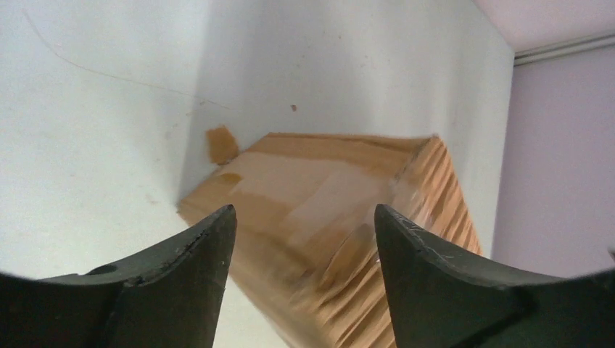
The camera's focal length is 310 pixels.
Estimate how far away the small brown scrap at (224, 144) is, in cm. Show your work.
Physical size ≈ 3.1 cm
Edges: (208, 150), (236, 140)
Apparent size = √((236 − 208)² + (150 − 140)²) = 30 px
Distance = focal length × physical size ÷ apparent size = 310 × 3.1 ÷ 30 = 32.0 cm
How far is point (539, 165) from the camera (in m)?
0.758
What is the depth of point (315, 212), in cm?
17.6
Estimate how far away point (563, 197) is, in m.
0.710
